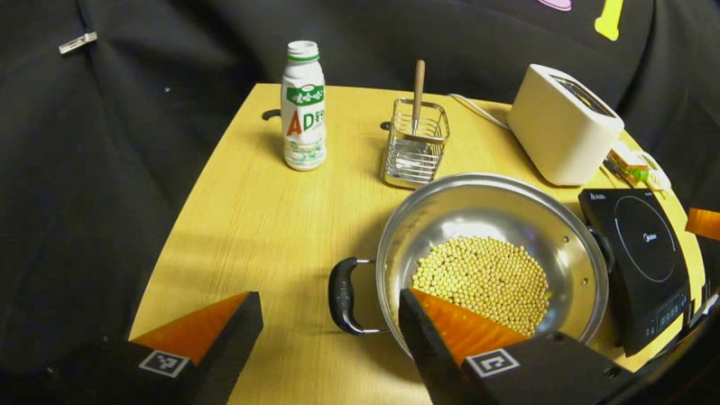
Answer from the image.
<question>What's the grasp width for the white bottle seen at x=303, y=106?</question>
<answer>5.6 cm</answer>
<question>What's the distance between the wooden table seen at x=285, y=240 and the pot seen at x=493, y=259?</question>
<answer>25.8 cm</answer>
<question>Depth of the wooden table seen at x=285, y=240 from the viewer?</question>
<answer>33.3 cm</answer>
